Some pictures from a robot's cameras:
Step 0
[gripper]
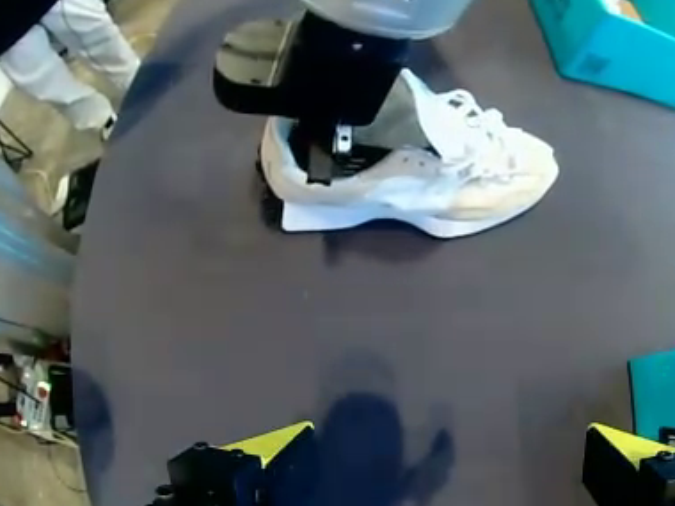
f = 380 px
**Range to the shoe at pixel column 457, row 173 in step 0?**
11.5 inches.

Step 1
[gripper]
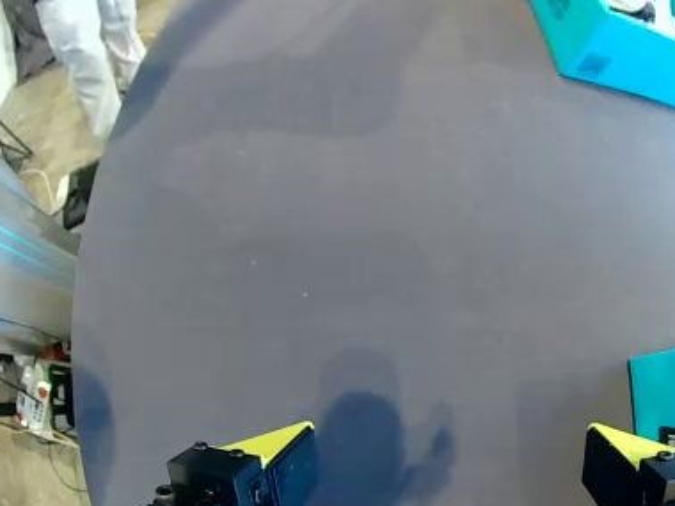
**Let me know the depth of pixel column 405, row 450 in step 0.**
11.9 inches.

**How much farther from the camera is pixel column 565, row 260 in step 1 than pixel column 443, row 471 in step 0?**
2.1 inches.

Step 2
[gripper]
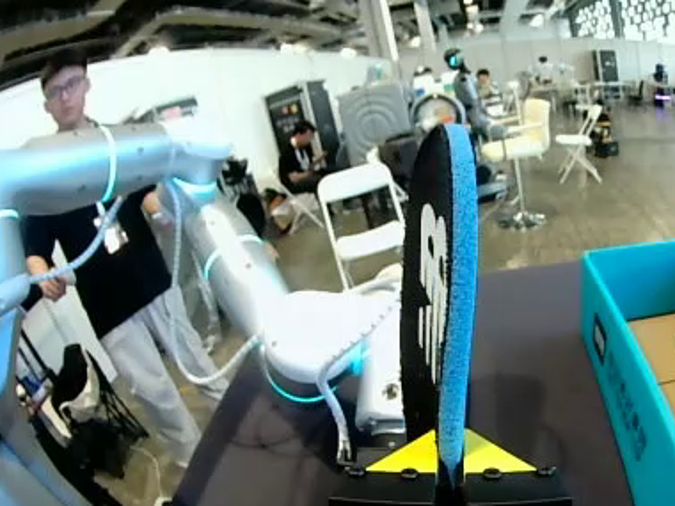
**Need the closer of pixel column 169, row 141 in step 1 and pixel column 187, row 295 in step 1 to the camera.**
Pixel column 187, row 295 in step 1.

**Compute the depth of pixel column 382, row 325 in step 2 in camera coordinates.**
14.8 inches.

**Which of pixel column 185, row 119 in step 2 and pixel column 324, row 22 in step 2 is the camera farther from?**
Pixel column 324, row 22 in step 2.

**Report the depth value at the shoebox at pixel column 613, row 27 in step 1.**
12.5 inches.

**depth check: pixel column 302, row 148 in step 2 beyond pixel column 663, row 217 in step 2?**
Yep.

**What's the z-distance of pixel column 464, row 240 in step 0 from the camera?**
14.2 inches.

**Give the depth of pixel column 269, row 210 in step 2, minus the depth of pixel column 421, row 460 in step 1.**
153.9 inches.

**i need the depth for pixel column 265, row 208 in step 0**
15.3 inches.

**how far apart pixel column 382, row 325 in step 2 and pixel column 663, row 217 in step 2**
115.3 inches.

